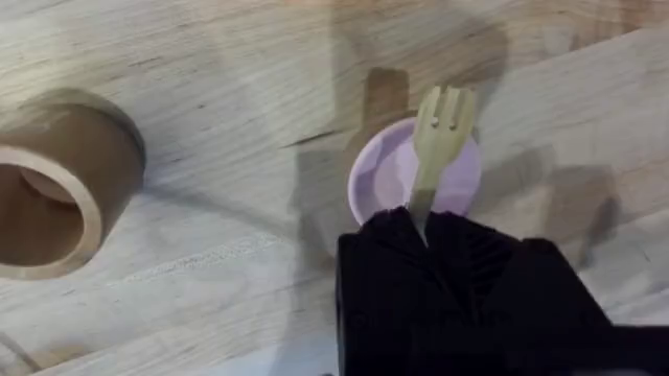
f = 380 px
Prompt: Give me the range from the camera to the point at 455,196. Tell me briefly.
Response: Somewhere near 23.0 cm.

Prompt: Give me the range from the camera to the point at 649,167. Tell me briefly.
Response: Somewhere near 25.8 cm.

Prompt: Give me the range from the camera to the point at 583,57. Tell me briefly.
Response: Somewhere near 21.4 cm.

